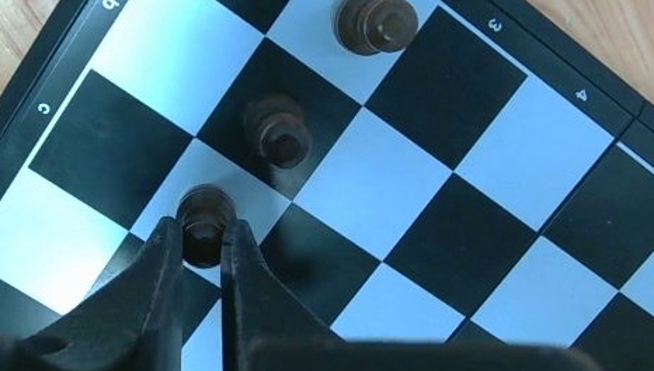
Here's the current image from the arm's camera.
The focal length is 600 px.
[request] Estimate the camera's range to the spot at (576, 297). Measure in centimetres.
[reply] Approx. 19.0 centimetres
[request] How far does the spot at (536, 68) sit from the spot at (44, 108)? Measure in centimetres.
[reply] Approx. 12.8 centimetres
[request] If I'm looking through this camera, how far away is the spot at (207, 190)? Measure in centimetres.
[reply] Approx. 15.6 centimetres
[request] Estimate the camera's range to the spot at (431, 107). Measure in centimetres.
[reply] Approx. 16.4 centimetres
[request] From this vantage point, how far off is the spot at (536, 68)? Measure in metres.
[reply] Approx. 0.167 metres
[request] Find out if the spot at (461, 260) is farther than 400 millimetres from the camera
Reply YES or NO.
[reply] NO
